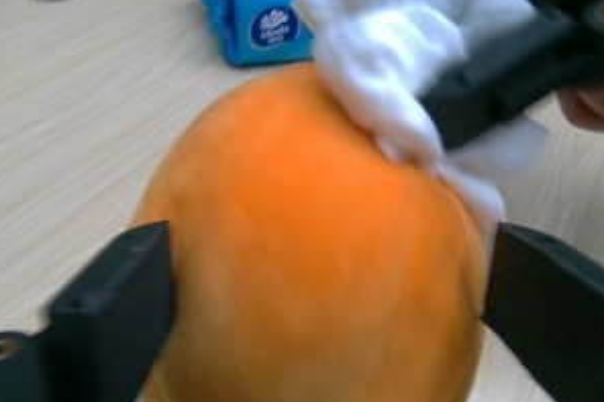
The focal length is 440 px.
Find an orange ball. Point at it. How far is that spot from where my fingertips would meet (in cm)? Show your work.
Where the fingertips would meet: at (329, 248), depth ≈ 11.4 cm
Orange ball: at (309, 280), depth ≈ 9.4 cm
Ahead = object depth − fingertip depth = 9.4 − 11.4 = -2.0 cm
Right of the fingertips ≈ -0.6 cm
Down from the fingertips ≈ 0.6 cm
Straight-line distance = √(ahead² + right² + down²) = √((-2.0)² + (-0.6)² + 0.6²) = 2.2 cm
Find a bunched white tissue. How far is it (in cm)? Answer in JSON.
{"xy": [388, 56], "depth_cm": 9.8}
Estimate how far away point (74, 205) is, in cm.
23.8
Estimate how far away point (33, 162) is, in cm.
25.7
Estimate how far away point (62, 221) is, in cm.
23.1
